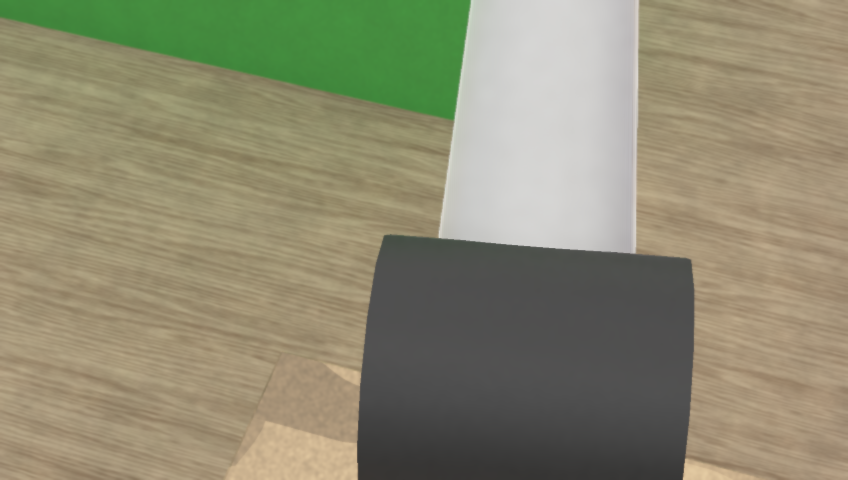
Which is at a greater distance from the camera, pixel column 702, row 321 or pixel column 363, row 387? Pixel column 702, row 321
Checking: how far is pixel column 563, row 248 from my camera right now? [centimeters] About 48.6 cm
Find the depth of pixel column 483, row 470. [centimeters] About 45.5 cm
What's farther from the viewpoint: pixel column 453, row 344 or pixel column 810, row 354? Pixel column 810, row 354
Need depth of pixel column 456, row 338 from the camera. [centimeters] About 45.1 cm
